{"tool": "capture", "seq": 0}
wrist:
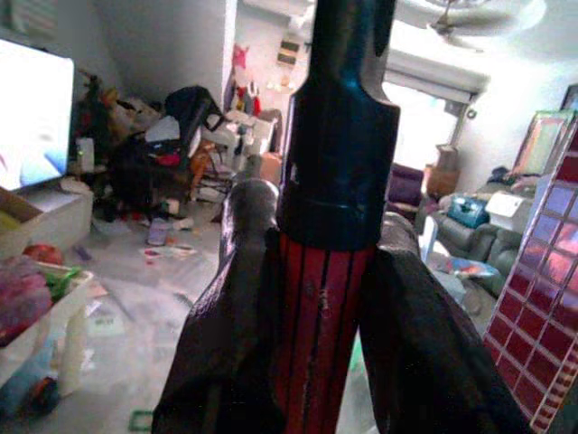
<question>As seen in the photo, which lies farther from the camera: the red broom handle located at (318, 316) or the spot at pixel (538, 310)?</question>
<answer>spot at pixel (538, 310)</answer>
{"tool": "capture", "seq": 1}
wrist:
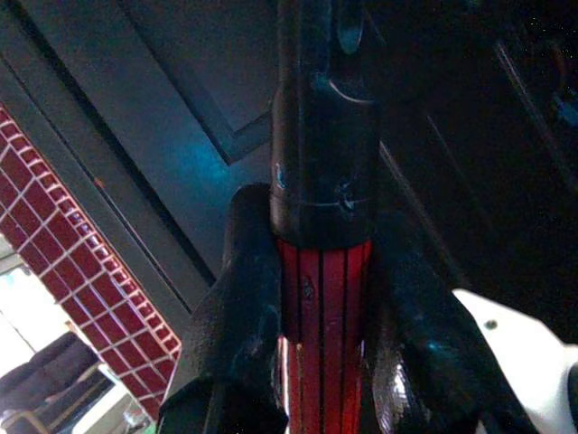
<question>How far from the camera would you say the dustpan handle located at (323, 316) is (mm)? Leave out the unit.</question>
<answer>75</answer>
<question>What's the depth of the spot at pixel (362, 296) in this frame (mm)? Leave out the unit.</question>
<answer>76</answer>
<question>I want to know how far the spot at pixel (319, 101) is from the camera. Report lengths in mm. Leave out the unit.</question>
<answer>61</answer>
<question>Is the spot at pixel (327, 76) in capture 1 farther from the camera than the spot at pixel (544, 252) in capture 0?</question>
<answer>nope</answer>
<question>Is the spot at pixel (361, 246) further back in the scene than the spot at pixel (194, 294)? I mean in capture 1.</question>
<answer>nope</answer>
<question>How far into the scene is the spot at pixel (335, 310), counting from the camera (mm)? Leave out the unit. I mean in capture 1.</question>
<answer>74</answer>
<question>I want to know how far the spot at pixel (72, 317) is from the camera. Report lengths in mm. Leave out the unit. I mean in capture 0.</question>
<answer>1026</answer>
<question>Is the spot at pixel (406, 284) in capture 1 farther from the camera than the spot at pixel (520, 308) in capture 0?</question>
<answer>nope</answer>
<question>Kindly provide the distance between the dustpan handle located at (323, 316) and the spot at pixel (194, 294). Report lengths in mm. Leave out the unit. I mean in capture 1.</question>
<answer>519</answer>
